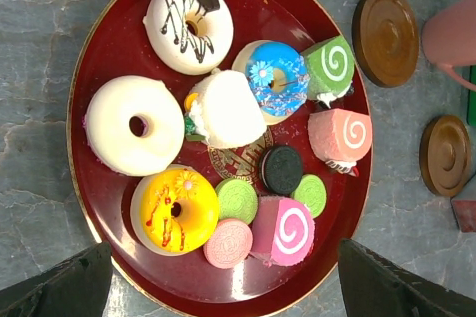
**Question:** To get to the pastries, what vertical direction in the photo does the plate located at (x=111, y=45) need to move in? Return JSON.
**Answer:** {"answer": "down"}

**Question:** Hey, can you tell whether the plate located at (x=111, y=45) is left or right of the gripper in this picture? Return JSON.
**Answer:** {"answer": "left"}

**Question:** which way from the gripper is the pastries in the image, left or right? Return JSON.
**Answer:** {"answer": "left"}

**Question:** Would 10 cm of travel straight ahead put the fingertips further forward than the plate located at (x=111, y=45)? Return JSON.
**Answer:** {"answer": false}

